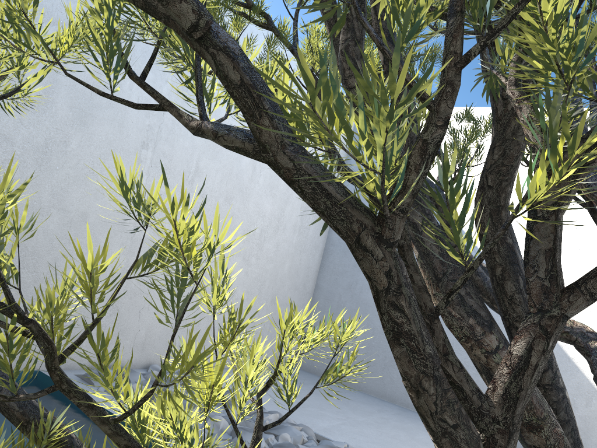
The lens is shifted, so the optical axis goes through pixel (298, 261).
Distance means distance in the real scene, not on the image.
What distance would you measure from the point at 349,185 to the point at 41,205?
3100mm

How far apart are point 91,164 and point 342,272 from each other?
107 inches

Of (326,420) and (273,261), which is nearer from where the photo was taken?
(326,420)

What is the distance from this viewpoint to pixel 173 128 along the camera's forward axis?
3.48 meters

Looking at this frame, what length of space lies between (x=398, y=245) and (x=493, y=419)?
3.6 inches

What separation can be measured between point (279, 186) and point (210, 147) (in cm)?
89

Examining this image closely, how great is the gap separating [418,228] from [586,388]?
13.0 ft

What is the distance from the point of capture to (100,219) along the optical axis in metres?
3.16

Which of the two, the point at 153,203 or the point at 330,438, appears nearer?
the point at 153,203

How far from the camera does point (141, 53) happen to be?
318cm

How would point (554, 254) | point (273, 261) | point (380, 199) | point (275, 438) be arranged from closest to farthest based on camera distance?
1. point (380, 199)
2. point (554, 254)
3. point (275, 438)
4. point (273, 261)

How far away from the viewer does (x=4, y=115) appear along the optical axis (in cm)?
262

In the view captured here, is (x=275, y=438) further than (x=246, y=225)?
No

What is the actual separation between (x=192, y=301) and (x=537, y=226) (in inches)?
149

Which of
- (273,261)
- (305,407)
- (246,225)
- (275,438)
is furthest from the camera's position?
(273,261)

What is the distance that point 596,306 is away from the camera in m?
3.86

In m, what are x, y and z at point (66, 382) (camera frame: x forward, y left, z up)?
(0.28, 0.13, -0.07)

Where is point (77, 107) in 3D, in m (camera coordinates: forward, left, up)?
(2.92, 1.25, 0.87)

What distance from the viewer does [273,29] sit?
1032 mm

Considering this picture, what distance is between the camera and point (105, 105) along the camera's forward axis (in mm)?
3054

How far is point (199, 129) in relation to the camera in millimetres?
256

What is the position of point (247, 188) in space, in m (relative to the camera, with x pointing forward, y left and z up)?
(4.18, 0.41, 0.59)

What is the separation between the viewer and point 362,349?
4854 mm
